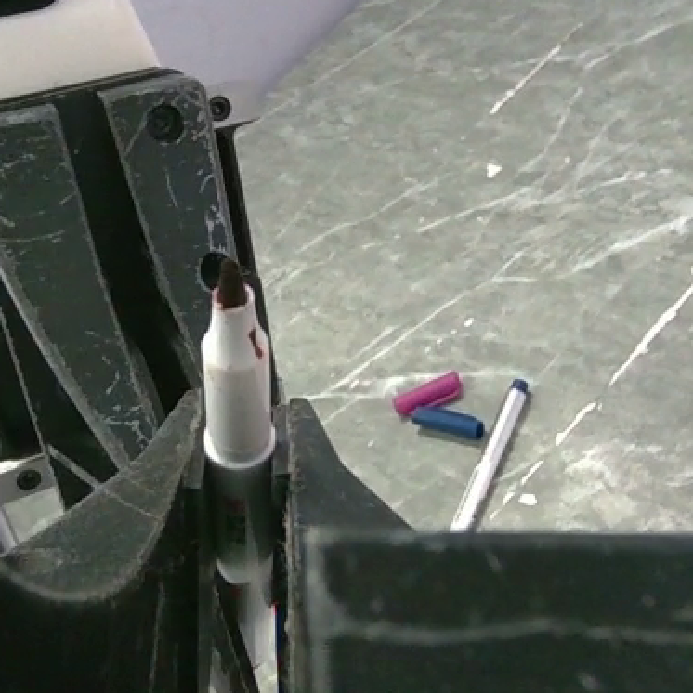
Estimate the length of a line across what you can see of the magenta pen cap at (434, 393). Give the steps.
Physical size: about 4.2 cm
Edge pixels: (396, 409), (461, 382)
Size in pixels = sqrt((461 - 396)^2 + (409 - 382)^2) = 70 px
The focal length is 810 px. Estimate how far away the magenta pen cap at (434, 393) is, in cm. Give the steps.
Distance = focal length * physical size / size in pixels = 810 * 4.2 / 70 = 48.6 cm
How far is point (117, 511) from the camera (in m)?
0.09
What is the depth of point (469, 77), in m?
0.67
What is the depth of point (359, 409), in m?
0.51
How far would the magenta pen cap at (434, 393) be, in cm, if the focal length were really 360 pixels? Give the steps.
Distance = focal length * physical size / size in pixels = 360 * 4.2 / 70 = 21.6 cm
